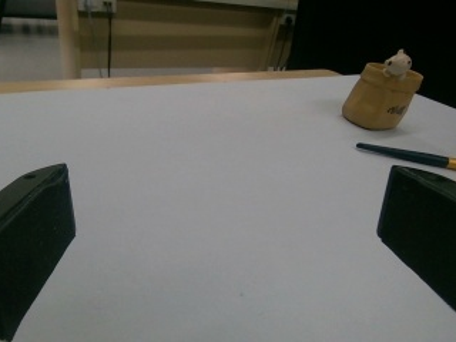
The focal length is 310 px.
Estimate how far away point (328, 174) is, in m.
0.321
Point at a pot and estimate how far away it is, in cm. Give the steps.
Location: (384, 94)
Endpoints: (360, 76), (408, 104)
Size in the image = √((408 − 360)² + (104 − 76)²) = 56 px
Physical size ≈ 7.4 cm
Distance = focal length × physical size ÷ size in the image = 310 × 7.4 ÷ 56 = 41.0 cm
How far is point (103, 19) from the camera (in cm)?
146.8
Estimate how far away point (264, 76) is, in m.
0.646
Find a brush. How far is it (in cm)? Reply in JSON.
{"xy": [426, 158], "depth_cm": 36.3}
